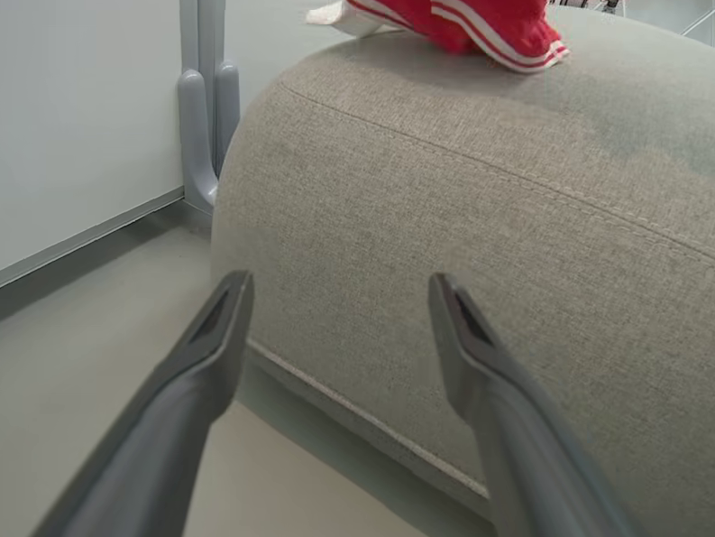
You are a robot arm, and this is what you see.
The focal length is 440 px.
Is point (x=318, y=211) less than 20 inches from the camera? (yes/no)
Yes
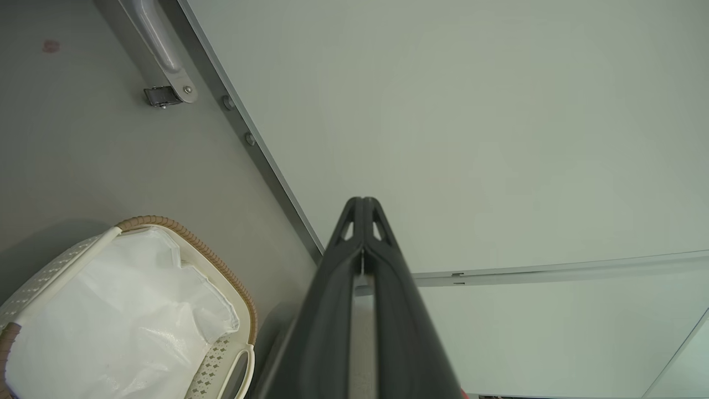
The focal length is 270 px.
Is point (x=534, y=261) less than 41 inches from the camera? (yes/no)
Yes
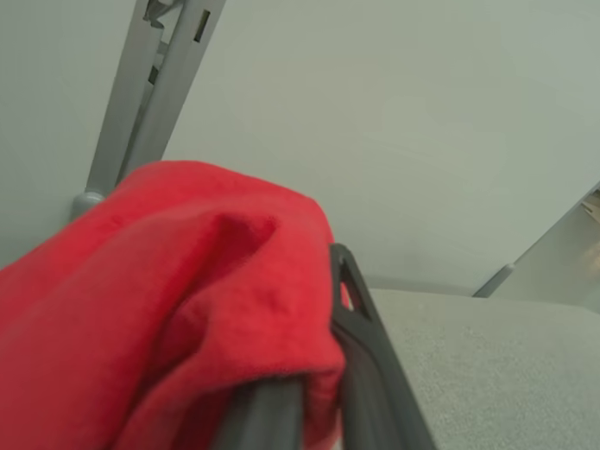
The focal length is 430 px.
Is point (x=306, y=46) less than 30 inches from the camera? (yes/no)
Yes
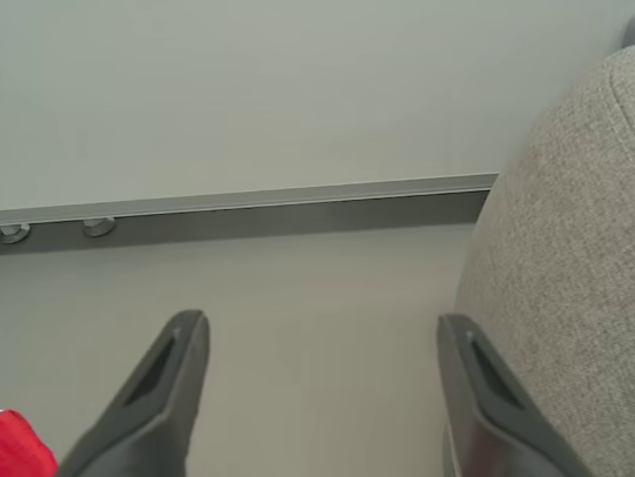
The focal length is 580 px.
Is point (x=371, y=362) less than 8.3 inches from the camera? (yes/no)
No
